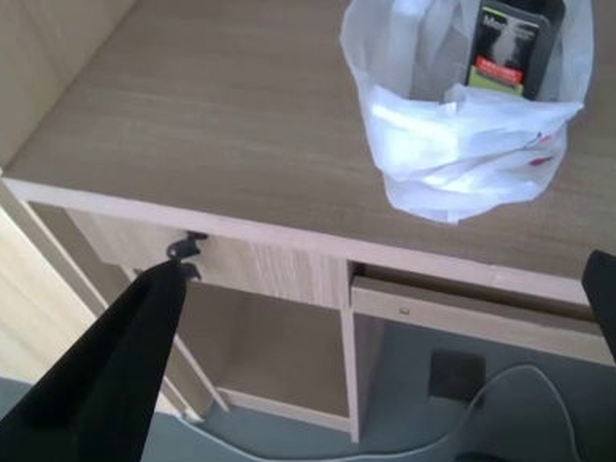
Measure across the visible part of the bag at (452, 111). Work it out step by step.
Actual size ~ 15.1 cm
Edges: (362, 111), (577, 111)
Size in pixels = 577 - 362 = 215 px
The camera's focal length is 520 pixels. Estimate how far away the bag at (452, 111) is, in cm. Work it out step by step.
Distance from the camera = focal length * actual size / size in pixels = 520 * 15.1 / 215 = 36.5 cm
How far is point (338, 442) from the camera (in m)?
1.00
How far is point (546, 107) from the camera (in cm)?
35.5
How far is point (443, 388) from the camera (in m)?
1.05
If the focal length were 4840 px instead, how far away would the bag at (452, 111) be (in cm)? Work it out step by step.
Distance from the camera = focal length * actual size / size in pixels = 4840 * 15.1 / 215 = 339.9 cm
